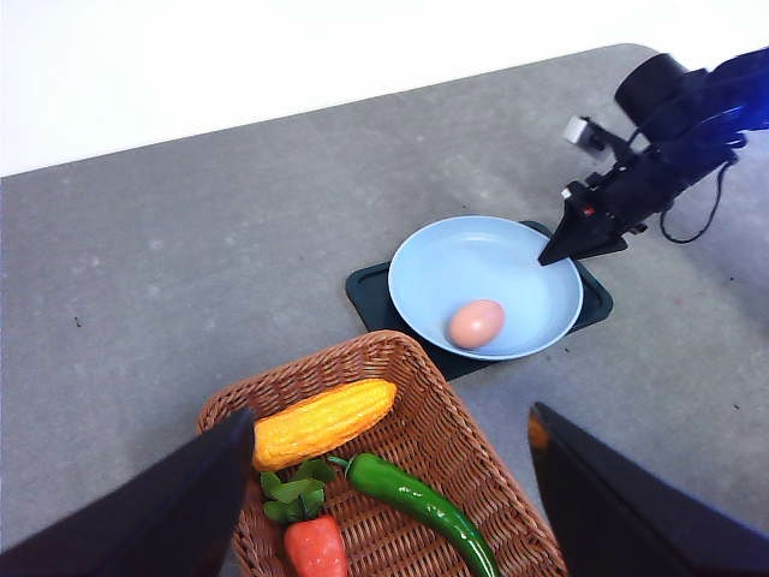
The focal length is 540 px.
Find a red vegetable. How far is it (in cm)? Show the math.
Location: (315, 547)
Edge pixels: (289, 557), (344, 544)
Span in the image = √((344 − 289)² + (557 − 544)²) = 57 px
Physical span ≈ 3.9 cm
Depth = focal length × physical span / span in the image = 540 × 3.9 / 57 = 36.9 cm
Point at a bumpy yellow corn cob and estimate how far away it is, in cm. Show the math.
Location: (322, 421)
Edge pixels: (312, 395), (334, 449)
Span in the image = √((334 − 312)² + (449 − 395)²) = 58 px
Physical span ≈ 4.7 cm
Depth = focal length × physical span / span in the image = 540 × 4.7 / 58 = 43.8 cm
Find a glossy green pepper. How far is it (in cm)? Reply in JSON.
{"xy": [415, 506], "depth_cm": 41.8}
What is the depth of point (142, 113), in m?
0.73
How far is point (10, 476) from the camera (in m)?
0.45
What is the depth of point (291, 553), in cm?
38.2
